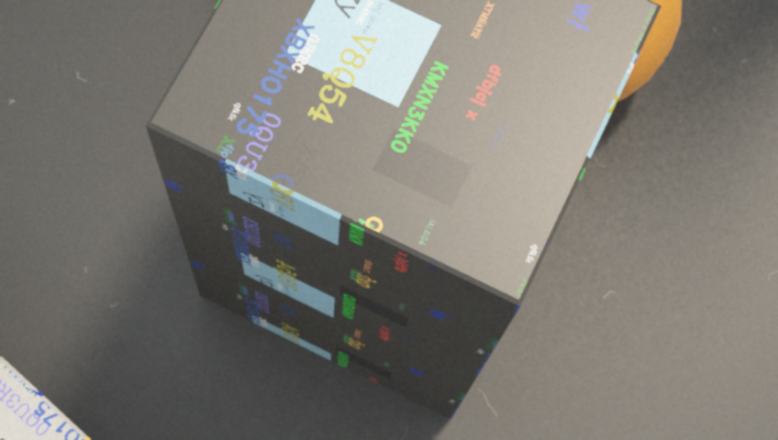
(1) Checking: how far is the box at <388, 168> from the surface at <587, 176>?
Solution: 5.9 in.
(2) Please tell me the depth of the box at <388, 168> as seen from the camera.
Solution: 9.8 in.
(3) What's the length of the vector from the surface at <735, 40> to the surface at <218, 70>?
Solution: 8.1 in.
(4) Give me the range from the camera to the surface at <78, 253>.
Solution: 14.7 in.
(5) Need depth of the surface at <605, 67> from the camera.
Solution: 10.1 in.
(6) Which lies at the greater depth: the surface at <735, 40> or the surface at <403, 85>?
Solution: The surface at <735, 40>.
